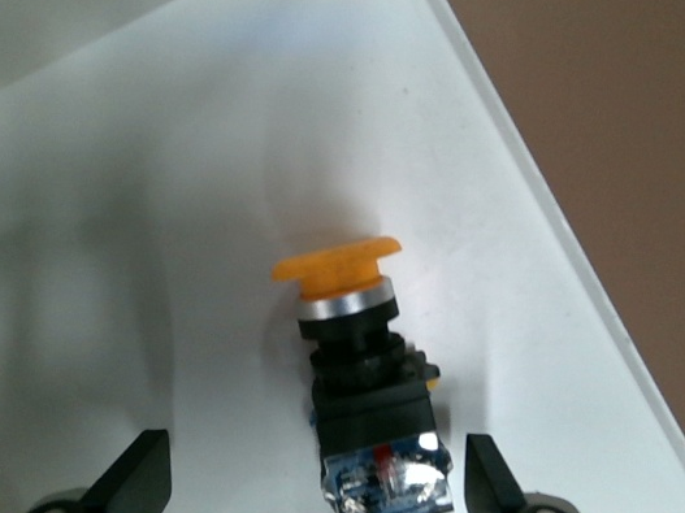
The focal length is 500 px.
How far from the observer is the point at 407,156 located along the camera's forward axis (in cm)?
17.7

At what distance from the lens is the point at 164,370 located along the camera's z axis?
0.589 ft

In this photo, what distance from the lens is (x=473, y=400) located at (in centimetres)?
17.7

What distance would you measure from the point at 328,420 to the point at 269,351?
0.139 feet

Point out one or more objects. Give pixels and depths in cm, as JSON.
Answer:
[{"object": "button", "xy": [359, 391], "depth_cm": 14.4}, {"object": "drawer floor", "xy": [131, 209], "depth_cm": 17.9}]

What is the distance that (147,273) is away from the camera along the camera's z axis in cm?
18.0

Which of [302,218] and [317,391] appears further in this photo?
[302,218]

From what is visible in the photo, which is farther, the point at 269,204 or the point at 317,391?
the point at 269,204

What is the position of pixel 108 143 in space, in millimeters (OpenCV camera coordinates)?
(-82, -40, 179)

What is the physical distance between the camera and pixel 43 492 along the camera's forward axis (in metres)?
0.178

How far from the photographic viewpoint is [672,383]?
179 mm

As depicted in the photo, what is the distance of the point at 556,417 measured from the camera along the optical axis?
177 millimetres

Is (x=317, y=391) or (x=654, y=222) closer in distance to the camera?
(x=317, y=391)

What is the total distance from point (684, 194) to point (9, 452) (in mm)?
261

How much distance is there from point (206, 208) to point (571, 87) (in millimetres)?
138

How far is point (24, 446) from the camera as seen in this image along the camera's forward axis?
7.06 inches

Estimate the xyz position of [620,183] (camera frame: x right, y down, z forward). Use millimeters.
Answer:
(101, -27, 180)

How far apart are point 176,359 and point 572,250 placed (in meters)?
0.147
